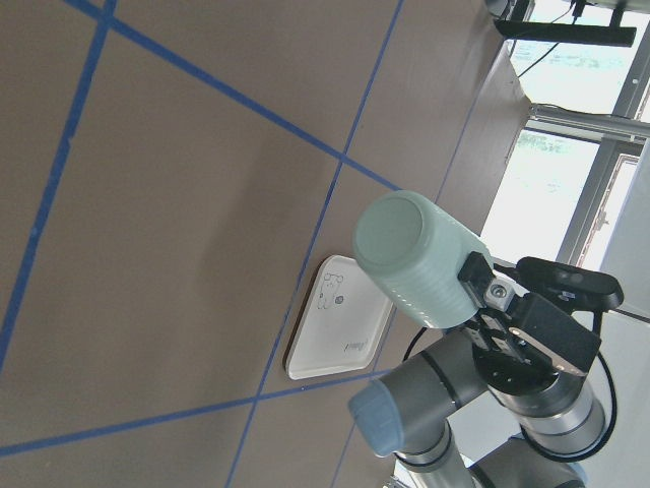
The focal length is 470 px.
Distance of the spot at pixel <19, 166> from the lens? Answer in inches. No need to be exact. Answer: 15
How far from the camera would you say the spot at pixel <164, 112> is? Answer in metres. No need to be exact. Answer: 0.46
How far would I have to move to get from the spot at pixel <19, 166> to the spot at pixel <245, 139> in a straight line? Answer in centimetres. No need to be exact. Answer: 24
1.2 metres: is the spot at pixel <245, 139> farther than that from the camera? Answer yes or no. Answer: no
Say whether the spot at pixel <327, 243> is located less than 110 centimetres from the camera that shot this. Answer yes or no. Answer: yes
